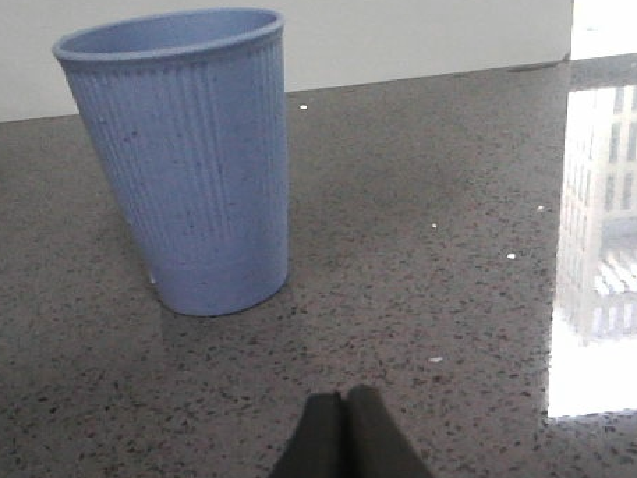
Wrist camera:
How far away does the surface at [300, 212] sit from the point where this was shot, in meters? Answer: It's 0.358 m away.
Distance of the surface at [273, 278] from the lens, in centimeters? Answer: Its depth is about 28.0 cm.
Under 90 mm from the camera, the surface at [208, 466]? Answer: nope
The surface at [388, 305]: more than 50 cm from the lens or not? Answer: nope
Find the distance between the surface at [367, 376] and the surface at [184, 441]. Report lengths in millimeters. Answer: ~62 mm
